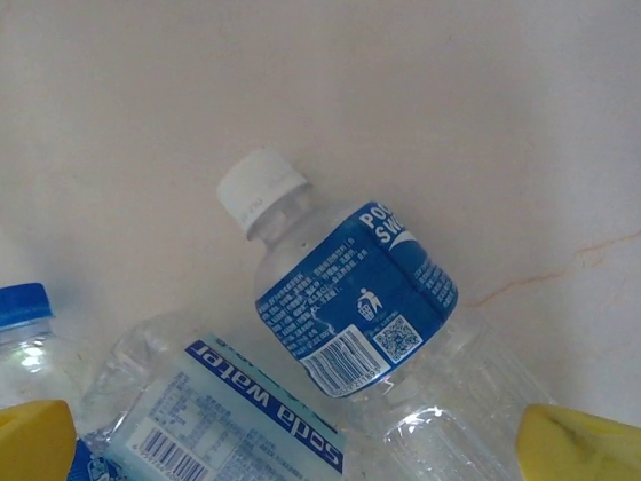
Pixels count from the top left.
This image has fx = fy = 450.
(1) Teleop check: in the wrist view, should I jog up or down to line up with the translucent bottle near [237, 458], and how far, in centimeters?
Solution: 6.0 cm down
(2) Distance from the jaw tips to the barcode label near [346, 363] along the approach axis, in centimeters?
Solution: 4.7 cm
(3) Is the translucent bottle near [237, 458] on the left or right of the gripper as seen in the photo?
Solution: Left
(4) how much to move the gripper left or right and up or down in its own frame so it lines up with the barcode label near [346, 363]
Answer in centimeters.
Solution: 1.6 cm right, then 2.2 cm down
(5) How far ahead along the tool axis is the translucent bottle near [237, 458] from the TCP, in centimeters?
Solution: 4.1 cm
